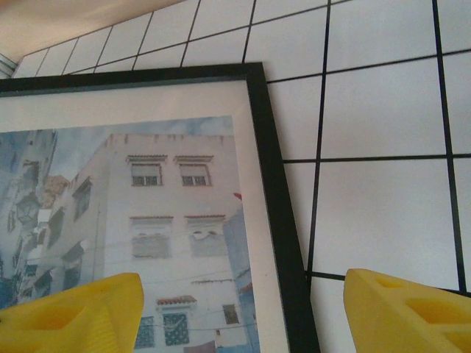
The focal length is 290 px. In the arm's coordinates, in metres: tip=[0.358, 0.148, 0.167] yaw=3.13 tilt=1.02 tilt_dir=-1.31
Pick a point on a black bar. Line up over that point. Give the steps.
Black bar: at (276, 183)
Spot straight below the gripper: (324, 313)
Gap right in the picture ≈ -0.025 m
Gap up in the picture ≈ 0.110 m
Picture right, in the arm's axes = (cos(yaw), sin(yaw)) = (cos(3.13), sin(3.13)) = (-1.000, 0.012)
Picture up, in the arm's axes = (-sin(yaw), cos(yaw)) = (-0.012, -1.000)
Move = gap right × picture right + gap up × picture up = -0.025 × (-1.000, 0.012) + 0.110 × (-0.012, -1.000) = (0.024, -0.110) m
Goal = tip + move = (0.358, 0.148) + (0.024, -0.110) = (0.382, 0.038) m
Distance to move = √(0.024² + (-0.110)²) = 0.113 m
Lined up to begin with (within 0.02 m)? 0.113 ≥ 0.02, so no
